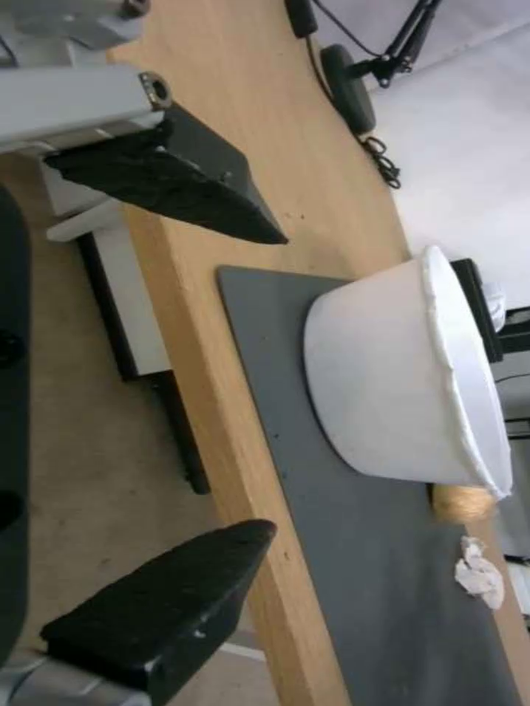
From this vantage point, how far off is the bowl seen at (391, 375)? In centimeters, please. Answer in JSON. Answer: {"estimate_cm": 25.6}
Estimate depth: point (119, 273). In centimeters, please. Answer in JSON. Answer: {"estimate_cm": 115.2}
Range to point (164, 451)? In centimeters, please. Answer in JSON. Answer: {"estimate_cm": 124.2}
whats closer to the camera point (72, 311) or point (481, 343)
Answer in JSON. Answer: {"estimate": "point (481, 343)"}
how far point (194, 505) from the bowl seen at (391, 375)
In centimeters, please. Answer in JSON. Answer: {"estimate_cm": 119.2}
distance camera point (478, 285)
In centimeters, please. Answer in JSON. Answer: {"estimate_cm": 65.7}
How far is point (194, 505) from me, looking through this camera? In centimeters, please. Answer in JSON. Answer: {"estimate_cm": 128.9}
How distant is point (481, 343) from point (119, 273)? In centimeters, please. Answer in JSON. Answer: {"estimate_cm": 93.9}
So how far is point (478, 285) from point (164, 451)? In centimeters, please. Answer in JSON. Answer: {"estimate_cm": 93.2}
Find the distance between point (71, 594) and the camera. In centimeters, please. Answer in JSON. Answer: {"estimate_cm": 93.1}
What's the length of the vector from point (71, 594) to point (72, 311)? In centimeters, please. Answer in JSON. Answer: {"estimate_cm": 78.5}
